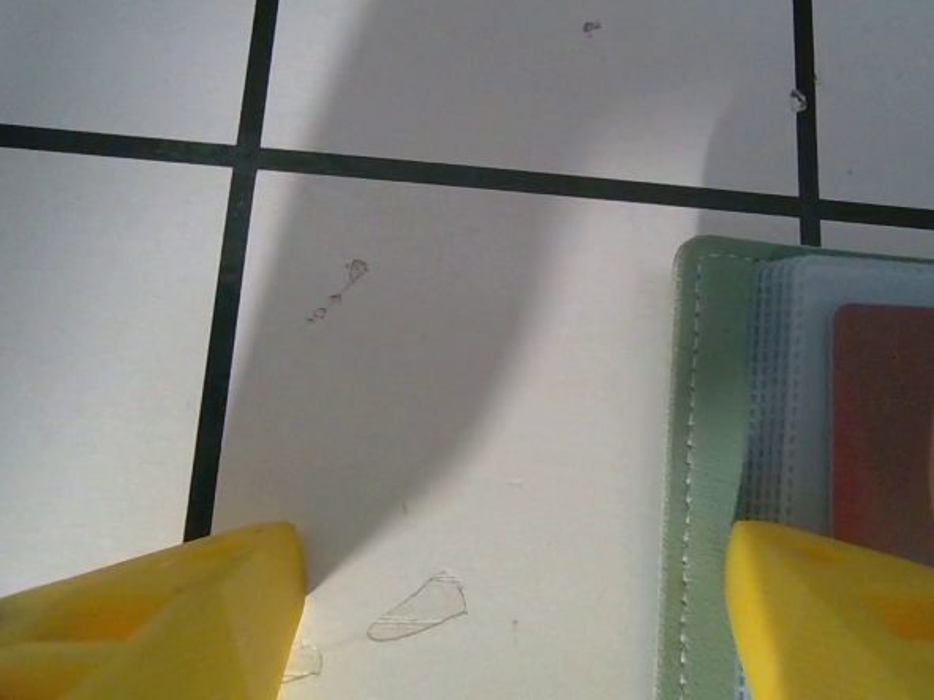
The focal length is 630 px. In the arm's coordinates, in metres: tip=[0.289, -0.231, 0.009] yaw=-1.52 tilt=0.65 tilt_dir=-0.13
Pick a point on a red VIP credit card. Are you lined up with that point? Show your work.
Red VIP credit card: pixel (922, 375)
Where the gripper would land if lowered straight down: (507, 546)
Offset right in the picture ≈ 0.061 m
Offset up in the picture ≈ 0.027 m
Picture right, in the arm's axes = (cos(yaw), sin(yaw)) = (cos(-1.52), sin(-1.52)) = (0.051, -0.999)
Picture up, in the arm's axes = (-sin(yaw), cos(yaw)) = (0.999, 0.051)
Move = offset right × picture right + offset up × picture up = 0.061 × (0.051, -0.999) + 0.027 × (0.999, 0.051) = (0.030, -0.060) m
Target = tip + move = (0.289, -0.231) + (0.030, -0.060) = (0.319, -0.291) m
Distance to move = √(0.030² + (-0.060)²) = 0.067 m
Lined up (within 0.02 m)? 0.067 ≥ 0.02, so no
